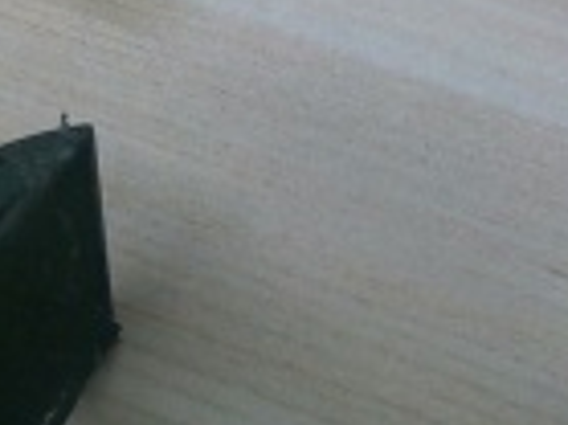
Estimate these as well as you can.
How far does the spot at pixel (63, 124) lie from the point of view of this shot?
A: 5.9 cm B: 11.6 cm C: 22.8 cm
B

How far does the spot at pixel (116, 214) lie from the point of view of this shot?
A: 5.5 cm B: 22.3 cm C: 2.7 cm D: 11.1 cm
D

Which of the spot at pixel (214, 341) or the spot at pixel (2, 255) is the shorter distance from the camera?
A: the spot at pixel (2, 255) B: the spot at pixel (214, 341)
A

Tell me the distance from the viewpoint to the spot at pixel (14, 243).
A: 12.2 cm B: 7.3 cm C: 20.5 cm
B

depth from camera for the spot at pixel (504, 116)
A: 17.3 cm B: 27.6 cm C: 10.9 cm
C

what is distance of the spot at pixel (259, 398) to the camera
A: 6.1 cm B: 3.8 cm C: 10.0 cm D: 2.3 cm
C

